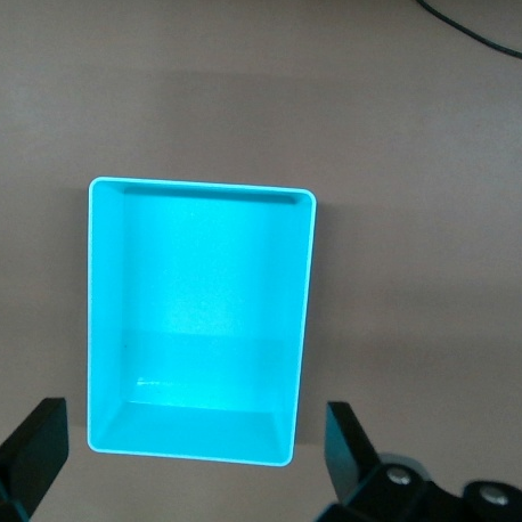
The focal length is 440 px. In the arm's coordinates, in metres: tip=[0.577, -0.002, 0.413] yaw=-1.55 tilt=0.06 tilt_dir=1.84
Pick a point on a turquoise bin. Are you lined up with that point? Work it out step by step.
Turquoise bin: pixel (200, 266)
Where the gripper would land: (235, 255)
Gap right in the image ~ -0.046 m
Gap up in the image ~ -0.014 m
Image right, in the arm's axes = (cos(yaw), sin(yaw)) = (cos(-1.55), sin(-1.55)) = (0.021, -1.000)
Image up, in the arm's axes = (-sin(yaw), cos(yaw)) = (1.000, 0.021)
Move = gap right * image right + gap up * image up = -0.046 * (0.021, -1.000) + (-0.014) * (1.000, 0.021) = (-0.015, 0.046) m
Goal = tip + move = (0.577, -0.002) + (-0.015, 0.046) = (0.562, 0.044) m
Length of the move = sqrt((-0.015)**2 + 0.046**2) = 0.048 m
Lined up (within 0.02 m)? 0.048 >= 0.02, so no
